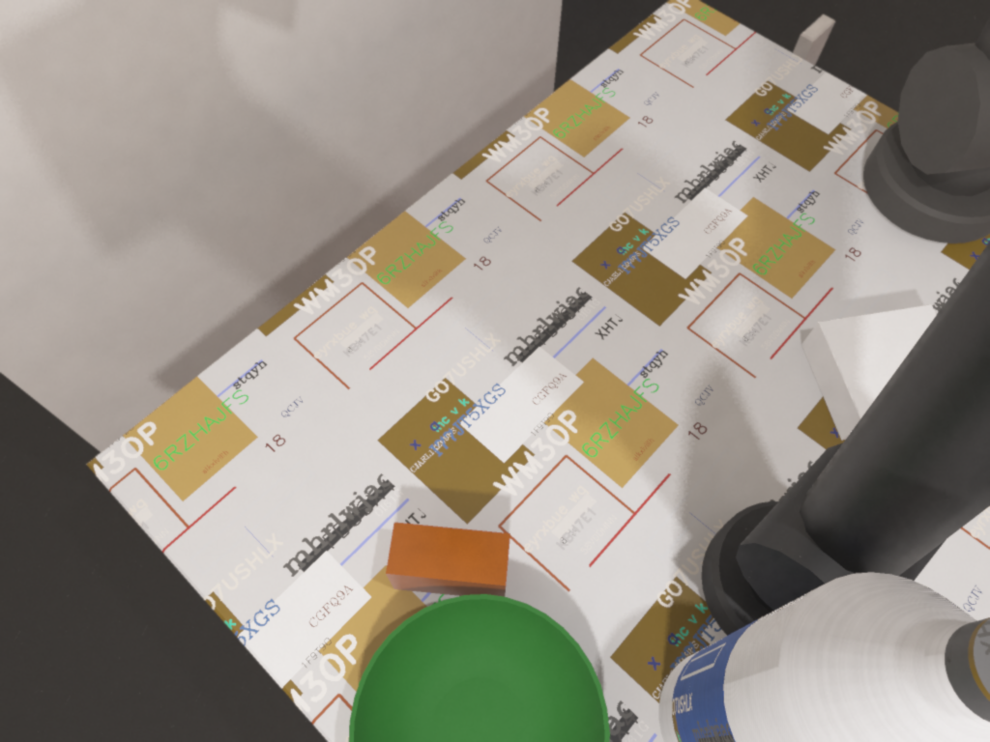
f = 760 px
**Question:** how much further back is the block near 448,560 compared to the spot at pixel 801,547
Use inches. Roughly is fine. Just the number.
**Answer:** 4

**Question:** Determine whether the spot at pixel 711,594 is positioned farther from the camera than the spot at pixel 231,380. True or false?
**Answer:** False

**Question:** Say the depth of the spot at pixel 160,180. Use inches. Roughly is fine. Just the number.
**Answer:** 27

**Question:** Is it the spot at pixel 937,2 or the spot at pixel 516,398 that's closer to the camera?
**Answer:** spot at pixel 516,398

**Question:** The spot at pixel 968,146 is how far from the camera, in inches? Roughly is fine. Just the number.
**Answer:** 23

